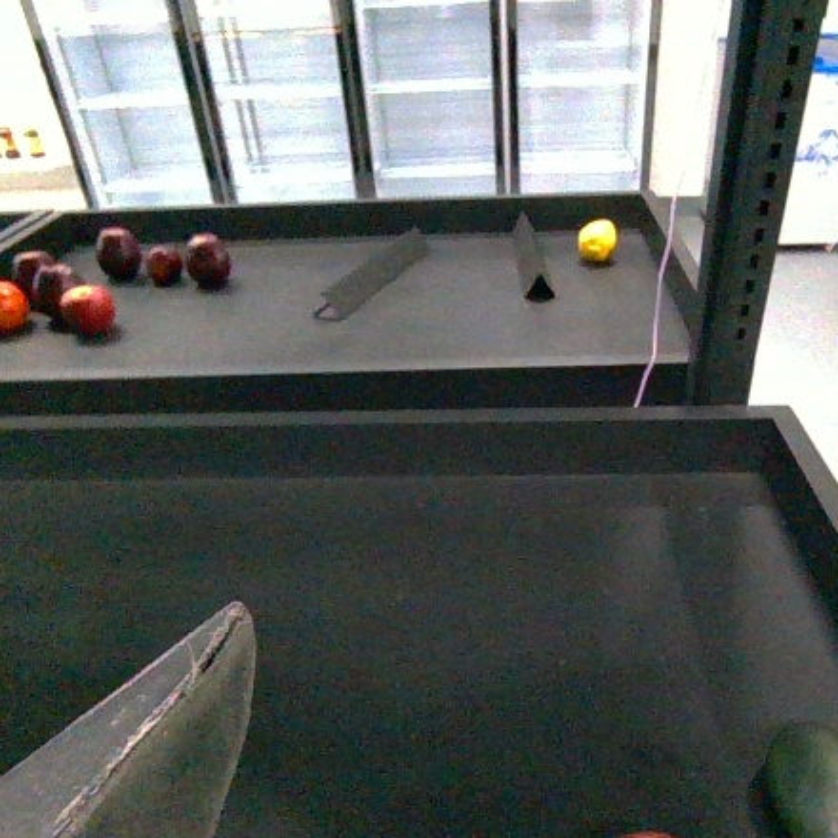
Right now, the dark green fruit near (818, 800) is 0.441 metres from the gripper tips.
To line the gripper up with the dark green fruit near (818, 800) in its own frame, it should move 0.183 metres right and 0.336 metres down.
